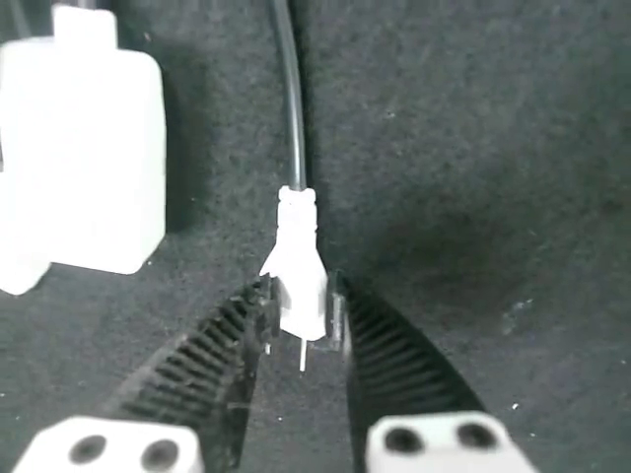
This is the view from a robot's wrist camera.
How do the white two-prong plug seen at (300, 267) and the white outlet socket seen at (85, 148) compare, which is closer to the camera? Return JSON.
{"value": "white outlet socket"}
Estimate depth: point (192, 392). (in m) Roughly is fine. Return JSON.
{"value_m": 0.09}
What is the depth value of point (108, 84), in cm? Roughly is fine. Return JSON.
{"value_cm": 9}
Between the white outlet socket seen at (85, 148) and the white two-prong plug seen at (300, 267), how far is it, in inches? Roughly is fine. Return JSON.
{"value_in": 2}
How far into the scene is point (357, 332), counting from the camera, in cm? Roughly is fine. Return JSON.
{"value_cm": 10}
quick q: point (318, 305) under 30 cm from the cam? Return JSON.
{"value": true}
